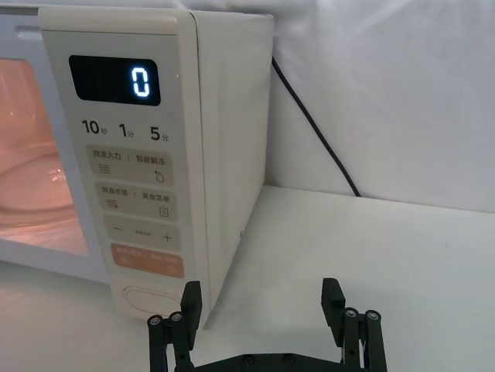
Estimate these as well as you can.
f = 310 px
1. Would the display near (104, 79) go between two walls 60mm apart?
yes
